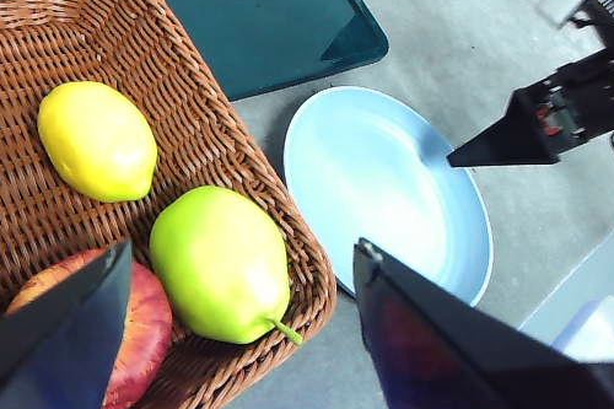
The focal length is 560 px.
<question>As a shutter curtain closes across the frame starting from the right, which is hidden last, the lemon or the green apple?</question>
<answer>the lemon</answer>
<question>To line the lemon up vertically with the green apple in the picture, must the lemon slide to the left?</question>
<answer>no</answer>
